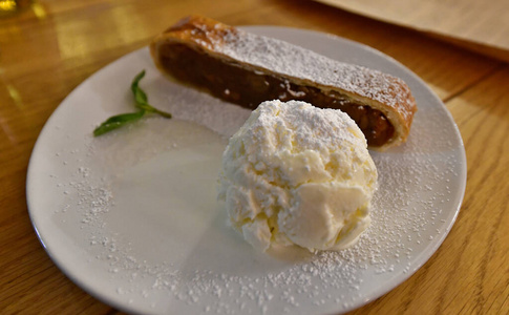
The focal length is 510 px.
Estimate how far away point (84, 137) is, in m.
0.254
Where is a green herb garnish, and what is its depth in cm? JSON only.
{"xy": [130, 116], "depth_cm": 26.2}
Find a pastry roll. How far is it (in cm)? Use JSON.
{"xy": [282, 77], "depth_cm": 26.2}
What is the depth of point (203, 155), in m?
0.251
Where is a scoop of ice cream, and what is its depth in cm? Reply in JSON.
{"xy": [298, 176], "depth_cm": 20.0}
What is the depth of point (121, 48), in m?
0.324
